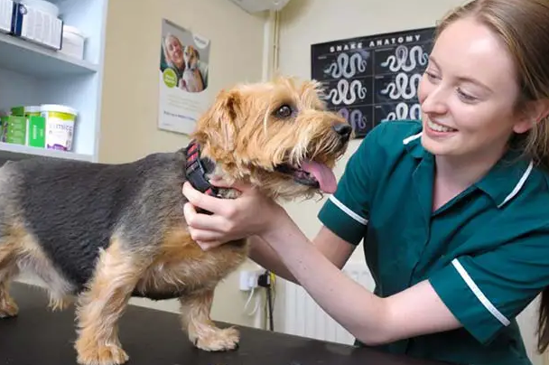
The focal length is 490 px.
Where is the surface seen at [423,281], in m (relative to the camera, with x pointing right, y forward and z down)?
(0.32, 1.04, 0.21)

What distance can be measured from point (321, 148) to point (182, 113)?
62.0 inches

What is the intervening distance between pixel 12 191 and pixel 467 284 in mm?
930

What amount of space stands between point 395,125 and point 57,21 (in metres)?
1.01

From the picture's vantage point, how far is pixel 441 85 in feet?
3.37

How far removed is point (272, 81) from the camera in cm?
103

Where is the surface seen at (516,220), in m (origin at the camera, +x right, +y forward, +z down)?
(0.50, 1.02, 0.08)

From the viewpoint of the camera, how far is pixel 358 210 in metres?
1.32

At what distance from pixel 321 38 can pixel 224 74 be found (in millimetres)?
656

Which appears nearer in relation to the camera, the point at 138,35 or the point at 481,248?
the point at 481,248

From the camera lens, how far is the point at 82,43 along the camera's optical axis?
155 cm

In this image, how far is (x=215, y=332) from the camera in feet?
3.30

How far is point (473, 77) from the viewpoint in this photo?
3.19ft

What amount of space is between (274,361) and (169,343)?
0.24 metres

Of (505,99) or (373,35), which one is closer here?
(505,99)

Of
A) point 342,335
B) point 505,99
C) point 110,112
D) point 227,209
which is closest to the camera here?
point 227,209

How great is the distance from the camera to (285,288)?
2816 millimetres

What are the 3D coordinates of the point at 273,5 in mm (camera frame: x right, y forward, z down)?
(-8, 2797, -1004)

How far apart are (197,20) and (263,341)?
1.86 metres

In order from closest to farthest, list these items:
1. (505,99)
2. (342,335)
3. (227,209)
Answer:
1. (227,209)
2. (505,99)
3. (342,335)

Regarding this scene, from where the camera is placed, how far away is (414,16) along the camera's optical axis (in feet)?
8.70

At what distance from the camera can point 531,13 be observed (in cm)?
99

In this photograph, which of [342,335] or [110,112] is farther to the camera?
[342,335]
